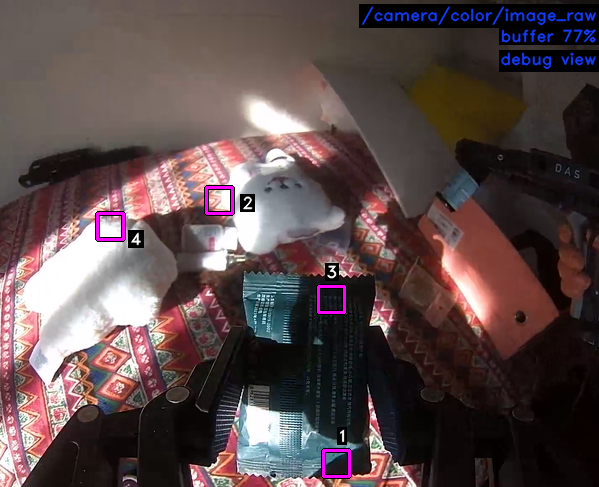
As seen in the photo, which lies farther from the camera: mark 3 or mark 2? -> Mark 2 is deeper.
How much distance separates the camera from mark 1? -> About 7.8 cm.
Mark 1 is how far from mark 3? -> Best guess: 7.1 cm.
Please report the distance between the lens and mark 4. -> It's about 24.9 cm away.
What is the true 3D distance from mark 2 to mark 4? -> Around 21.5 cm, point to point.
